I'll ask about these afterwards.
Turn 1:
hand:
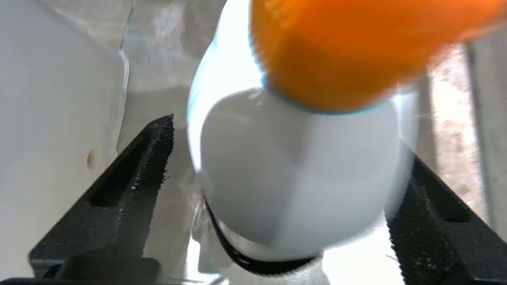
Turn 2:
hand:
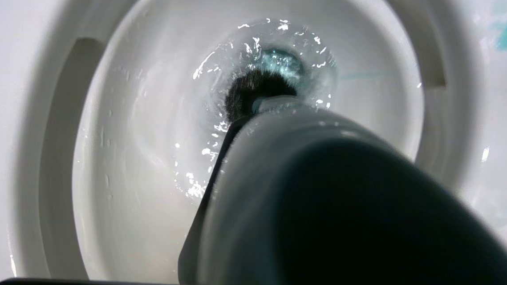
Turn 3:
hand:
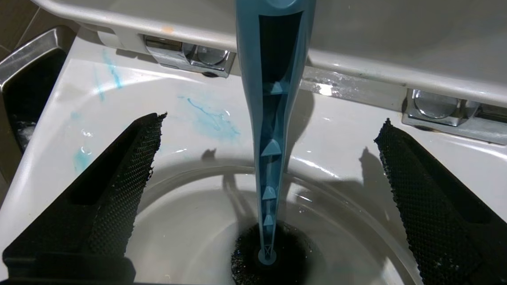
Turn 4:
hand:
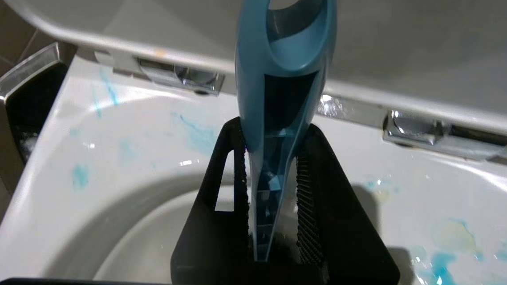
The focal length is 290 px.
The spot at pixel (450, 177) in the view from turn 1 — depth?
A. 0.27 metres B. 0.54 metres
A.
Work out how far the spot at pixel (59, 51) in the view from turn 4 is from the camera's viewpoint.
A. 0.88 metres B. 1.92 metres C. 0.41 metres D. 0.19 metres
C.
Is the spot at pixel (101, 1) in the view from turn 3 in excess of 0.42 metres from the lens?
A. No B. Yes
A.
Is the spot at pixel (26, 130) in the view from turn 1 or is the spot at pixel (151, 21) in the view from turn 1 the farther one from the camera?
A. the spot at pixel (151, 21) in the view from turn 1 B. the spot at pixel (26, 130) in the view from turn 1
A.
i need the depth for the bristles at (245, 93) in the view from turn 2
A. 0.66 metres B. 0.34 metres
B.
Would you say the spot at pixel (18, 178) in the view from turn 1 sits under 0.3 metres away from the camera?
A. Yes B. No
A.
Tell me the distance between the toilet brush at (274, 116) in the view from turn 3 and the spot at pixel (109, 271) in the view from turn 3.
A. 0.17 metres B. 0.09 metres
B.
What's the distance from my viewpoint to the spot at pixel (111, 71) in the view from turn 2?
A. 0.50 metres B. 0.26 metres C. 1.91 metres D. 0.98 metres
B.
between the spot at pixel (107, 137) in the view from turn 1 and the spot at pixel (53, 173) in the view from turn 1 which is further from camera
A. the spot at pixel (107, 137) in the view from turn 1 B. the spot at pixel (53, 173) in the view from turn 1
A.
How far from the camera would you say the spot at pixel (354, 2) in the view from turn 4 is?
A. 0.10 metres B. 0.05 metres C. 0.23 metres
A.
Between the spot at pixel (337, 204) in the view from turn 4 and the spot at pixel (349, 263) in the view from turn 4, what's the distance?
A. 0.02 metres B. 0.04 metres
A.
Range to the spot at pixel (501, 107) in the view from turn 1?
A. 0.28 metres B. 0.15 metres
A.
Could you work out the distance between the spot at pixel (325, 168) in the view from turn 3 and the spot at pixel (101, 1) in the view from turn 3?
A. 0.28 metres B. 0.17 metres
B.
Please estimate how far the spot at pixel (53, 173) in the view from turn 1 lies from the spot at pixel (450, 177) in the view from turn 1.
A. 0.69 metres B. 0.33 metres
B.
